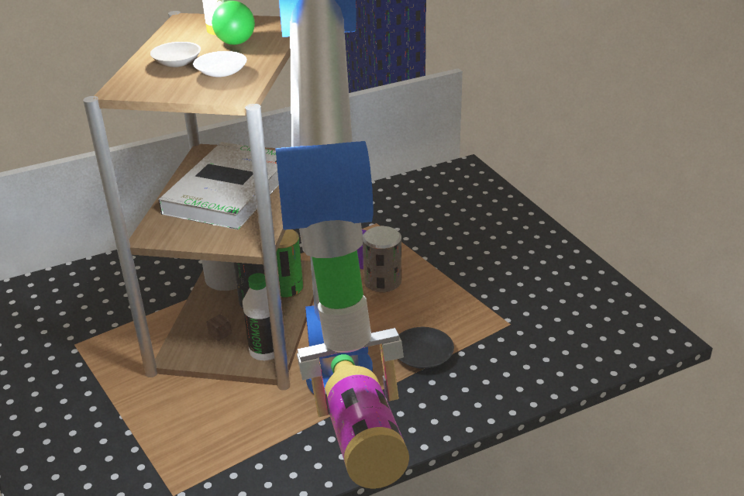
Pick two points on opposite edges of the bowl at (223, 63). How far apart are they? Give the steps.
True size ≈ 7.4 cm
Opposite edges: (194, 63), (244, 63)
Apparent size = 244 - 194 = 50 px
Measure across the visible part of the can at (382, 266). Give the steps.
True size ≈ 12.5 cm
Opposite edges: (382, 226), (382, 291)
Apparent size = 291 - 226 = 65 px
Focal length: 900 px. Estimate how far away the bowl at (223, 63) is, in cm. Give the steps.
Distance from the camera = focal length × true size / apparent size = 900 × 7.4 / 50 = 133.2 cm
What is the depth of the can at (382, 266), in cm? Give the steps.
Distance from the camera = focal length × true size / apparent size = 900 × 12.5 / 65 = 173.1 cm
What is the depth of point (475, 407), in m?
1.469
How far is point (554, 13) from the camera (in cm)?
463.1
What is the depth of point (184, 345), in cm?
159.4
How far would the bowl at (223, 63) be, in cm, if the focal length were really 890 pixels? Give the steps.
Distance from the camera = focal length × true size / apparent size = 890 × 7.4 / 50 = 131.7 cm
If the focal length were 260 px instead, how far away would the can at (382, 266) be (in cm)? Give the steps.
Distance from the camera = focal length × true size / apparent size = 260 × 12.5 / 65 = 50.0 cm
